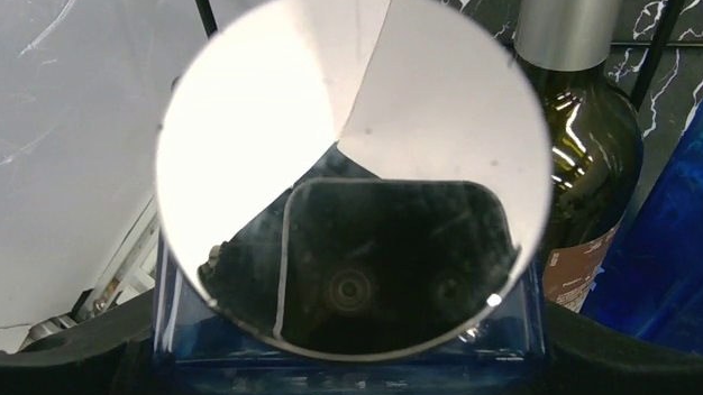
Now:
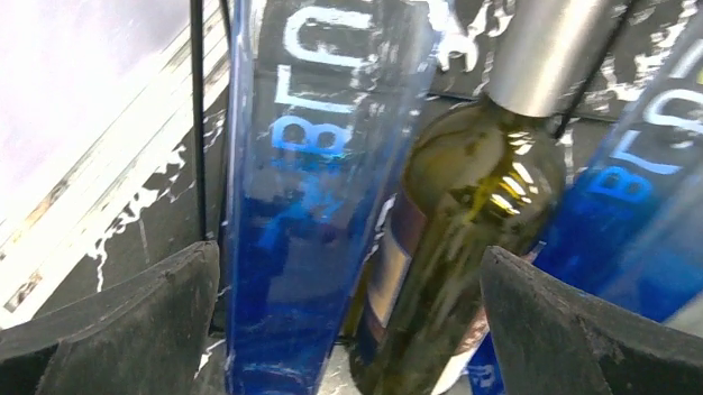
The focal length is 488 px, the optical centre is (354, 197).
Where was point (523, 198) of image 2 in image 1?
[577, 168]
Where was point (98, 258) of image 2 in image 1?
hidden
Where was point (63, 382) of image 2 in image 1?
on the gripper
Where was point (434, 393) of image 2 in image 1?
hidden
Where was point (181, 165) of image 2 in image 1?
hidden
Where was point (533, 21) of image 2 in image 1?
out of view
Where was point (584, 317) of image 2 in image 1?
on the gripper
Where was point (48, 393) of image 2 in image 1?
on the gripper
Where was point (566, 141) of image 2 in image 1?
out of view
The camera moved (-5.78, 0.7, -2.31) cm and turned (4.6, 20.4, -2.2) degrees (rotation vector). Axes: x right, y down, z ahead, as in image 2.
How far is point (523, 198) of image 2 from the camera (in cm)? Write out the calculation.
Same point in image 1: (577, 168)
Lens distortion: small
Without the rotation = (577, 168) rotated by (-4.6, -20.4, 2.2) degrees = (389, 213)
Parallax in x = 389 - 523 = -134 px
Pixels from centre = 389 - 354 = 35 px
Depth = (focal length * move right - pixels from centre * move ahead) / parallax = (488 * (-5.78) - 35 * (-2.31)) / (-134) = (-2820.64 - (-80.85)) / (-134) = -2739.79 / (-134) = 20.4 cm
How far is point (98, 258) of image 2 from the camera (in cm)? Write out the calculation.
Same point in image 1: hidden, so can't triangulate
Estimated depth ~ 33.6 cm
